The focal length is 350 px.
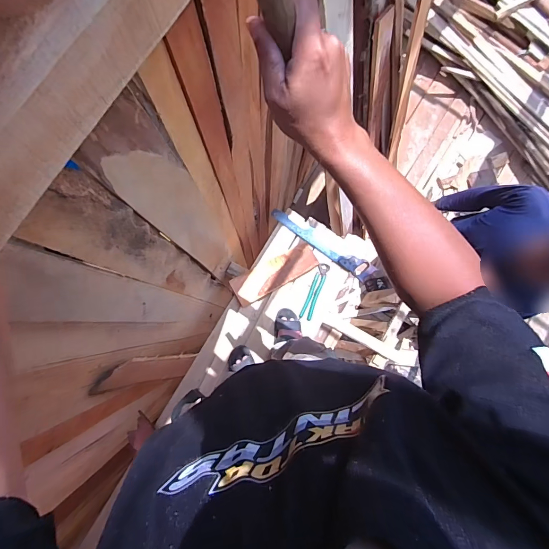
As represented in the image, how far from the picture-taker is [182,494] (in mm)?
235

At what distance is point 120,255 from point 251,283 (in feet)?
2.752

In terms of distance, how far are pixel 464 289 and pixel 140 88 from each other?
43.5cm

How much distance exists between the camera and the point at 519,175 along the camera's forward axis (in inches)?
93.83

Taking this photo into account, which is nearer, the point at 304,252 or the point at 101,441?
the point at 101,441

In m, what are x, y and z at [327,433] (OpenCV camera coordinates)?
(0.040, 0.121, 0.264)

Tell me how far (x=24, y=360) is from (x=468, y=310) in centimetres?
58.9

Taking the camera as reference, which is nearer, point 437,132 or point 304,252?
point 304,252

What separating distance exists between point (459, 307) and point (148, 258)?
56.4cm

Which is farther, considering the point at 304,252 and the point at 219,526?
the point at 304,252

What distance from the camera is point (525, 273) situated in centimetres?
101.2

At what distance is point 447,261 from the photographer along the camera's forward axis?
1.081 ft

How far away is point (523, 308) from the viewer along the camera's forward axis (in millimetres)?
1070

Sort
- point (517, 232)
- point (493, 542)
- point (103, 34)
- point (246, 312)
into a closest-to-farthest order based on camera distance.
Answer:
1. point (493, 542)
2. point (103, 34)
3. point (517, 232)
4. point (246, 312)

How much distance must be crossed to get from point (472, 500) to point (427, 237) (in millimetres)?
211

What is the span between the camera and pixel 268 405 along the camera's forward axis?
0.353 m

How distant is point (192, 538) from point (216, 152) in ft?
2.158

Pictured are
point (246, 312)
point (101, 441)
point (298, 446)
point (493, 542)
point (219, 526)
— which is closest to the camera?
point (493, 542)

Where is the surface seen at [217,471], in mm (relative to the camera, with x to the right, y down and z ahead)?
(-42, 143, 253)

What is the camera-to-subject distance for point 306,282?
144.8 centimetres

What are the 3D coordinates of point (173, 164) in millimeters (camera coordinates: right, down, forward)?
(-171, -185, 586)

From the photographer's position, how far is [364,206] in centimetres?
33.7

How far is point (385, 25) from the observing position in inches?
39.92
